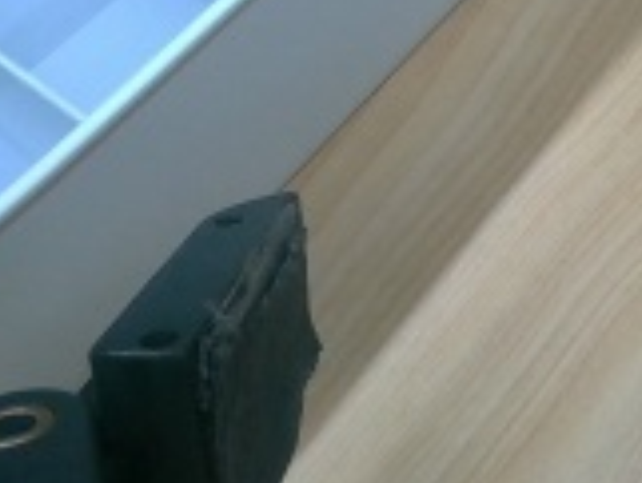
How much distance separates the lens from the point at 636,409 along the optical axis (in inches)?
7.41

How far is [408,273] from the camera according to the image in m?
0.207

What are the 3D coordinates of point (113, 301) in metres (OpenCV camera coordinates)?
(-0.039, 0.012, 0.180)

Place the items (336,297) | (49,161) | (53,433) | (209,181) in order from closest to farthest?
(53,433)
(49,161)
(209,181)
(336,297)

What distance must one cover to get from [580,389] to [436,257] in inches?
1.83

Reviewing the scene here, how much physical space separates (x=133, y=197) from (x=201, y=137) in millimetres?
16

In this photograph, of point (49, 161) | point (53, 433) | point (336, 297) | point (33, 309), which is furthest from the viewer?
point (336, 297)

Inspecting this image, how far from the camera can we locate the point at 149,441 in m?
0.077

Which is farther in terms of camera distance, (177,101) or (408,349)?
(408,349)

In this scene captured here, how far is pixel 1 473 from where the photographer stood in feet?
0.228

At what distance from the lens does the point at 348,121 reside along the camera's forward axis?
0.742 ft

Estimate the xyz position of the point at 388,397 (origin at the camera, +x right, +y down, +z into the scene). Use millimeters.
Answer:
(16, 35, 195)

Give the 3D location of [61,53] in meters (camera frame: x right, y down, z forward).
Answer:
(-0.064, -0.047, 0.238)

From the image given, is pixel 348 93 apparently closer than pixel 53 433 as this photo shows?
No

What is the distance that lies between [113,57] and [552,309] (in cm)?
12.8

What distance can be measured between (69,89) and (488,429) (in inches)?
5.26

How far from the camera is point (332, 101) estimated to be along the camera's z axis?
8.18 inches

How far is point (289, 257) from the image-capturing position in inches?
3.79

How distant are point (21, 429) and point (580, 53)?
0.193 metres

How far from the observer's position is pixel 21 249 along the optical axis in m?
0.141

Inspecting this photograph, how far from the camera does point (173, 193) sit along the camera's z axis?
0.559 ft

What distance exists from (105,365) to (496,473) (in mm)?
130

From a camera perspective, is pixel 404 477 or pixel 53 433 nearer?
pixel 53 433
